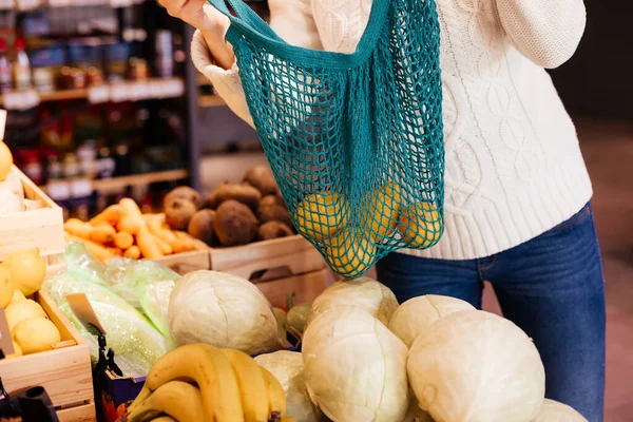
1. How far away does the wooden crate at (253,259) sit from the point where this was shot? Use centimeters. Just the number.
288
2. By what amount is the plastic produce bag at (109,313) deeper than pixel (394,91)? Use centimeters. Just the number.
32
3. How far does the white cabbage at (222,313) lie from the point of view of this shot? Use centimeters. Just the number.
185
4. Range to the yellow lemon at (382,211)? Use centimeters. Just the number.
183
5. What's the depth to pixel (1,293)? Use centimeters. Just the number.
192
